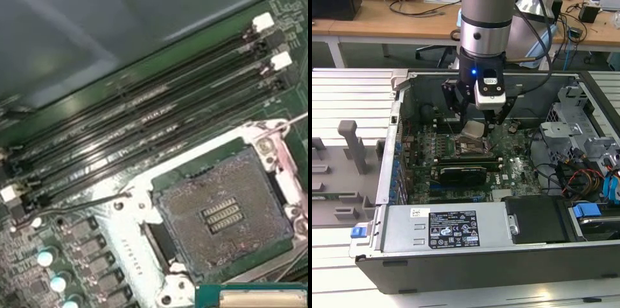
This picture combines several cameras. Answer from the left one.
Compute the depth of the spot at pixel (34,293) in camera coordinates. [cm] Format: JSON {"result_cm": 25.9}
Work out how far the bare socket at (219,222) is from the camera's viewpoint. [cm] Format: JSON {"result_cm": 24.0}
what is distance between the spot at pixel (34,293) and the bare socket at (219,222)
[cm] Format: JSON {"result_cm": 10.7}
What's the camera's distance to the spot at pixel (173,279)? [cm] Format: JSON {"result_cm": 24.3}
